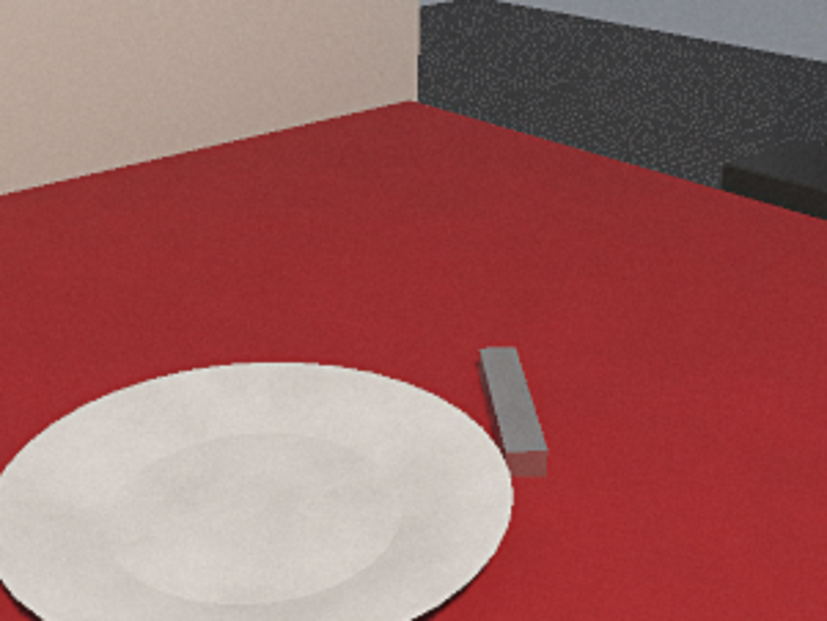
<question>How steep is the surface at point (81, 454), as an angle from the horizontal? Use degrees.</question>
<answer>17</answer>
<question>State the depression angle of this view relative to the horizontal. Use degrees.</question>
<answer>25</answer>
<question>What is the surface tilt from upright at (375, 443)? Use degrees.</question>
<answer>72</answer>
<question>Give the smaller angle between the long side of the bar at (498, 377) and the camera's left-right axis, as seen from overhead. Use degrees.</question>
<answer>86</answer>
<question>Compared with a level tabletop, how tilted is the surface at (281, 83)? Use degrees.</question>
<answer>90</answer>
